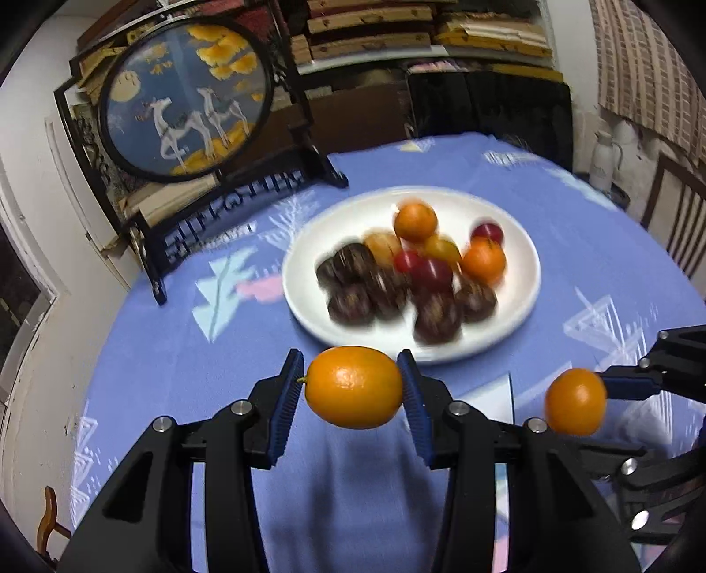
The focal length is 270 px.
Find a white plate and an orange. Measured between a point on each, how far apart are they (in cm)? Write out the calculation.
White plate: at (349, 219), depth ≈ 33.8 cm
Orange: at (354, 385), depth ≈ 9.4 cm
Gap across the image ≈ 12.4 cm
Depth gap = 33.8 − 9.4 = 24.4 cm
Straight-line distance = √(gap across the image² + depth gap²) = √(12.4² + 24.4²) = 27.4 cm
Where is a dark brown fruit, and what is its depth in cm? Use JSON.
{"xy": [437, 325], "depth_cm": 18.6}
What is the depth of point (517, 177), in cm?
37.3
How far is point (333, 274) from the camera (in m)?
0.25
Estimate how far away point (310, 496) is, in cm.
14.4
